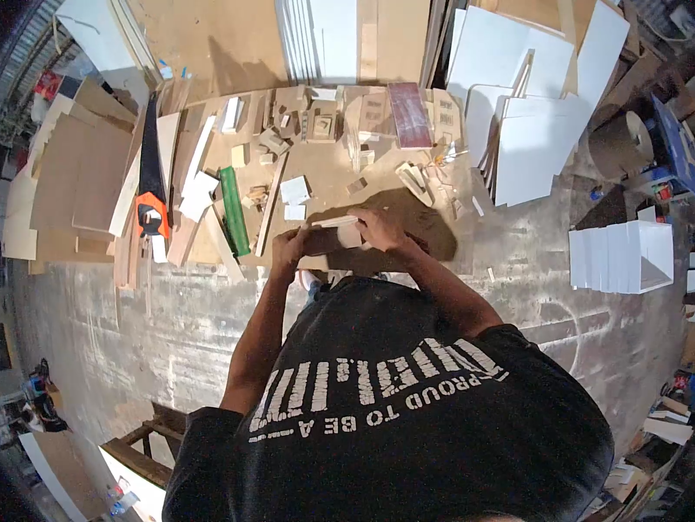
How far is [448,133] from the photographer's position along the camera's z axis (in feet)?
2.068

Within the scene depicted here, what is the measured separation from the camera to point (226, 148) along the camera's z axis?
66.5 cm

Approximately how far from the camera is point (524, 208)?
142.3cm

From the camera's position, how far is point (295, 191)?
0.651m

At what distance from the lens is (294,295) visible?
1.536m

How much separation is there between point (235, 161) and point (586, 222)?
2155 millimetres

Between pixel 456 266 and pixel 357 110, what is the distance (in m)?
0.496

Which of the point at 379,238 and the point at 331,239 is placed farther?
the point at 331,239

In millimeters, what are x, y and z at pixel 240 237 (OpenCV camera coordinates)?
(-280, -61, 660)

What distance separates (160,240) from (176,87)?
1.832 ft

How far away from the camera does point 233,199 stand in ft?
2.181

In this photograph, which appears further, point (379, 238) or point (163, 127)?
point (163, 127)

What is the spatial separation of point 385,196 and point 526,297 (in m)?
1.328

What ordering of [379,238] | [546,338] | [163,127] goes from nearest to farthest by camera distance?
1. [379,238]
2. [163,127]
3. [546,338]

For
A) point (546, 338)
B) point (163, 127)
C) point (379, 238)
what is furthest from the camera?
point (546, 338)

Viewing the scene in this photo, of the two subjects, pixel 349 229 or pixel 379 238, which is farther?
pixel 349 229

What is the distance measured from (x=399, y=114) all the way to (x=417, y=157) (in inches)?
4.93

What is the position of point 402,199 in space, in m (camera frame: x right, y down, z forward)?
(0.139, -0.155, 0.658)

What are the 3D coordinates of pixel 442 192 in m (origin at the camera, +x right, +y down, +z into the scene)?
(0.245, -0.176, 0.644)

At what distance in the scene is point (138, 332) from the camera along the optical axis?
1.584 meters

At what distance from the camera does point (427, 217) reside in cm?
67.5

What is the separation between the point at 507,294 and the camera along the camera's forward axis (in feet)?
4.604

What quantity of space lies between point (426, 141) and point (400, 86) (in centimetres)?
19.0
